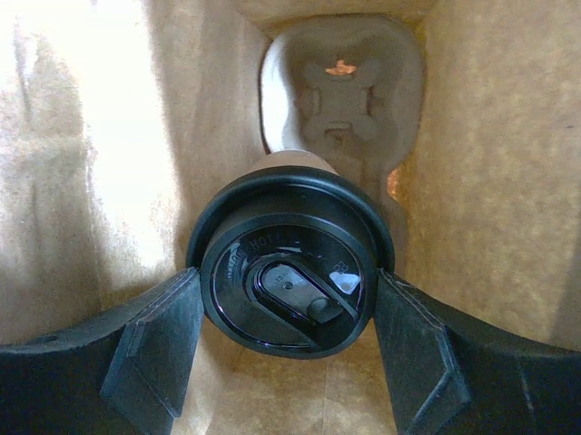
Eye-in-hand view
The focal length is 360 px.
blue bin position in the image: blue bin not visible
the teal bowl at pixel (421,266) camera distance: not found
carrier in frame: yes
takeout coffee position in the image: (290,272)
